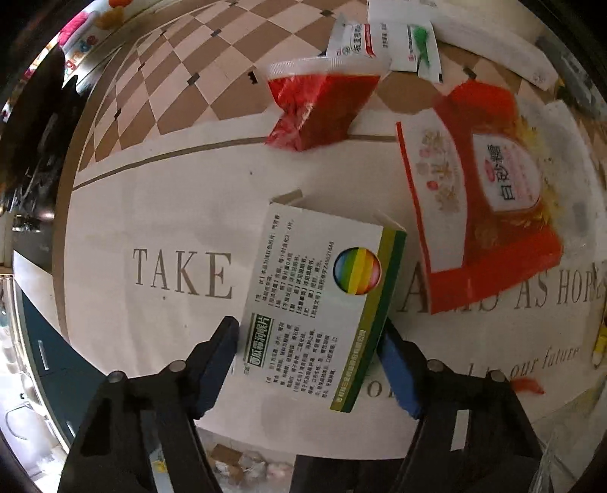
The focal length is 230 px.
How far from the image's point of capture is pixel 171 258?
14.1 centimetres

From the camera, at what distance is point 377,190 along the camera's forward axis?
117mm

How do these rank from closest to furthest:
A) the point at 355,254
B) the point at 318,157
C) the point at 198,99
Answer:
the point at 355,254, the point at 318,157, the point at 198,99

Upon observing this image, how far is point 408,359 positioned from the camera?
0.251ft

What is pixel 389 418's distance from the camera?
11.3 cm

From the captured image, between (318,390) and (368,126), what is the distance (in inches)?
5.70

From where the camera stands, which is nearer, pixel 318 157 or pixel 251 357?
pixel 251 357

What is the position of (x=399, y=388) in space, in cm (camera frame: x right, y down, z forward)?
(3.7, 5.2, 7.4)

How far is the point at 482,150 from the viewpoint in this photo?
0.339ft

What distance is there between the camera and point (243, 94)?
0.140m

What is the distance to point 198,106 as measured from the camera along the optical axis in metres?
0.147

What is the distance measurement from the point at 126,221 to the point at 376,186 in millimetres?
196

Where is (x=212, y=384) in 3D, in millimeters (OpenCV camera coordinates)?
(-35, 49, 73)

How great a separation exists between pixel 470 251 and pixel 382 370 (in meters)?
0.084

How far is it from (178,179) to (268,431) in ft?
0.631

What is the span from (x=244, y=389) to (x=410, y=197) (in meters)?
0.155

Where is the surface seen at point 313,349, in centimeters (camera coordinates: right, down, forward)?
(0.4, 4.1, 9.5)

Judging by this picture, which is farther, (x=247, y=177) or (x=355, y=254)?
(x=247, y=177)

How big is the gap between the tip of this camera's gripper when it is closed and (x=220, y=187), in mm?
95

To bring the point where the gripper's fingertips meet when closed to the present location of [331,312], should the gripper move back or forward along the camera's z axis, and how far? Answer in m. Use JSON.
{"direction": "back", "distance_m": 0.035}

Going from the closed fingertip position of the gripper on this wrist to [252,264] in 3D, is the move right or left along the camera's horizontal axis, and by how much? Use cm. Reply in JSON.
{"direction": "left", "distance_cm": 2.9}

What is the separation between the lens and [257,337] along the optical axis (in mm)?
100

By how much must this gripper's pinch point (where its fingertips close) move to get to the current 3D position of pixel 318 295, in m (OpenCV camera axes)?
(0.007, -0.018, -0.034)

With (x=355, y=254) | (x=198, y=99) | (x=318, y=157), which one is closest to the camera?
(x=355, y=254)

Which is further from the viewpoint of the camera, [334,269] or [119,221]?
[119,221]

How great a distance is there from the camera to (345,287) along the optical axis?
0.311 ft

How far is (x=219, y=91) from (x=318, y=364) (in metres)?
0.205
